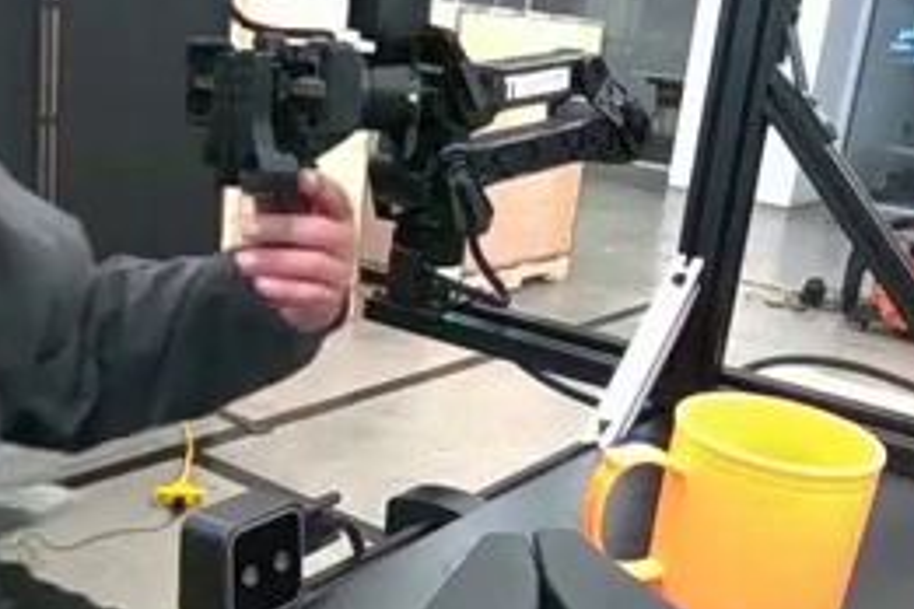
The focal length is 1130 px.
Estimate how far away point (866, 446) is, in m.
0.47
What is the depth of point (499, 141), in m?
0.86
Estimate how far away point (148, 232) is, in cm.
264.3
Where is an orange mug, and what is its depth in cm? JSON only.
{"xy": [761, 509], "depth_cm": 44.3}
